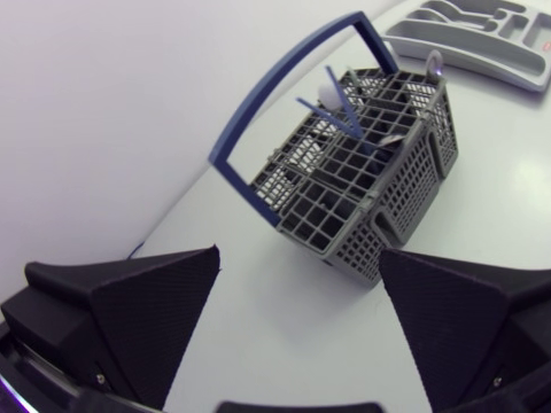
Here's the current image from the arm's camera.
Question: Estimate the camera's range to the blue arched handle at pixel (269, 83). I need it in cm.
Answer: About 18.1cm

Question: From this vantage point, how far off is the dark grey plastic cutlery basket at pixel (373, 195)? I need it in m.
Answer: About 0.187m

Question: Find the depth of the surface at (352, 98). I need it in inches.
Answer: About 10.3in

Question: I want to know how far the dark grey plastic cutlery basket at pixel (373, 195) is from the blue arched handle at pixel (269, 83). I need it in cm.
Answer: About 11.7cm

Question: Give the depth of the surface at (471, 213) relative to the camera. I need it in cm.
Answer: About 23.1cm

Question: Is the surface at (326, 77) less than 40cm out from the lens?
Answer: No

